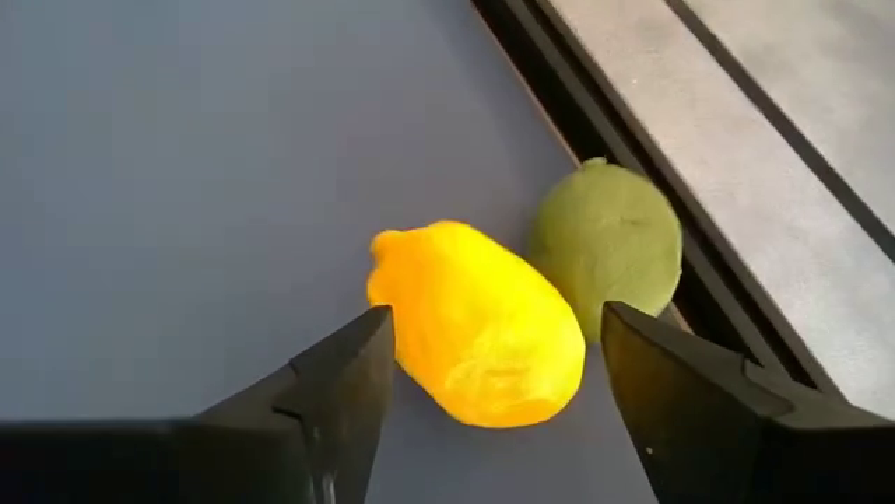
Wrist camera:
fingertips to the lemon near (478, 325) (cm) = 0.7
